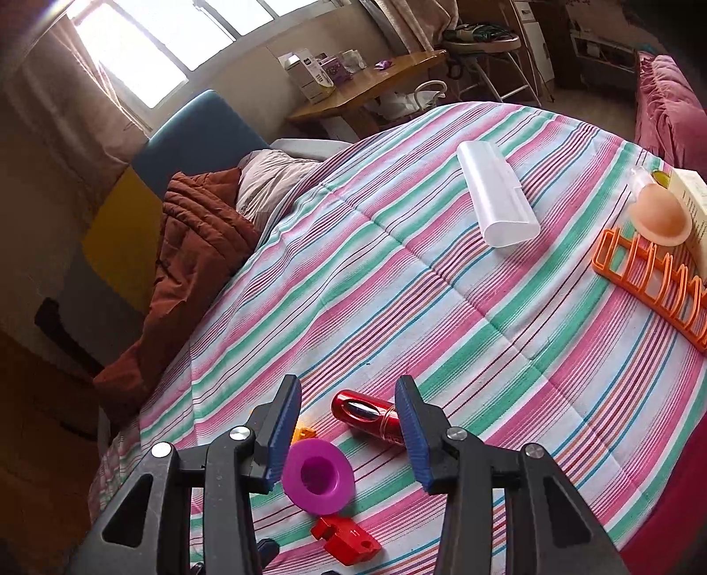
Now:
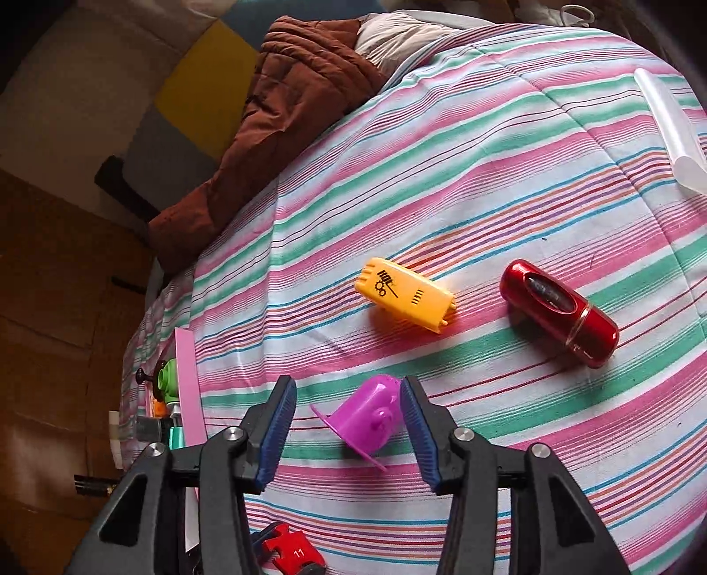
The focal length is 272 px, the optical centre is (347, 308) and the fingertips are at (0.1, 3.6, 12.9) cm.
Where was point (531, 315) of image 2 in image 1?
[355, 427]
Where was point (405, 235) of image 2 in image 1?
[277, 385]
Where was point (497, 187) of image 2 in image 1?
[332, 332]
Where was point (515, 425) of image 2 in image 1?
[364, 504]
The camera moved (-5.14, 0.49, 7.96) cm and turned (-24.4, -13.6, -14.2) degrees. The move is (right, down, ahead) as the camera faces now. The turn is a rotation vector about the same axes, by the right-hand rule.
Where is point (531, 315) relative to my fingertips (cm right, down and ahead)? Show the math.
Same point in image 1: (355, 427)
Lens distortion: too large to triangulate
Depth ≈ 11.2 cm
Right of the camera ≈ 9.1 cm
Down from the camera ≈ 0.3 cm
Offset = (right, down, depth) − fingertips = (9.1, 0.3, 11.2) − (0.1, 3.6, 12.9) = (9.0, -3.3, -1.7) cm
If I closed now, would that point be between the fingertips? no
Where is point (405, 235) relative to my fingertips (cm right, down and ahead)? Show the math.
Same point in image 1: (277, 385)
Lens distortion: too large to triangulate
Depth ≈ 19.0 cm
Right of the camera ≈ 4.2 cm
Down from the camera ≈ -5.4 cm
Offset = (right, down, depth) − fingertips = (4.2, -5.4, 19.0) − (0.1, 3.6, 12.9) = (4.1, -9.0, 6.1) cm
If I closed now, would that point be between the fingertips? no
